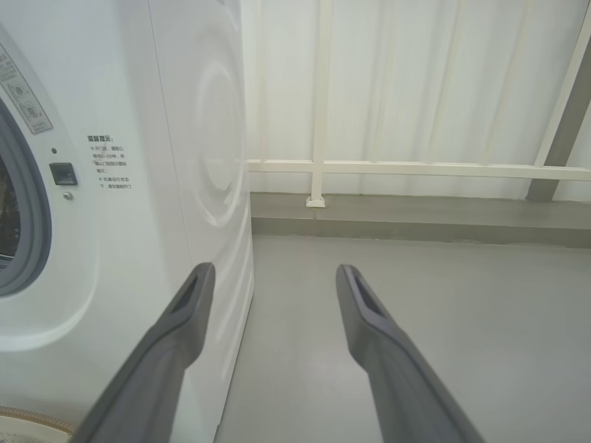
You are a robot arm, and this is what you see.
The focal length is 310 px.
Find the depth of the low step at x=429, y=217. 117.9 centimeters
Tell me how much more distant the white railing at x=429, y=168 is than point x=204, y=76. 83.1 centimeters
How far away from the viewer does point x=570, y=363 sit? 67.1 centimeters
How far is point x=334, y=63 from where the picture was taken? 115.1 centimeters
what depth is point x=280, y=371 at 62.4 centimeters
Which sits closer to the camera, point x=403, y=361 or point x=132, y=204, in this frame? point x=403, y=361
Taking 54 centimeters as the threshold, is point x=483, y=228 beyond it from the camera? yes
Calculate the distance from the low step at x=429, y=217 to point x=403, y=361. 119.8 centimeters
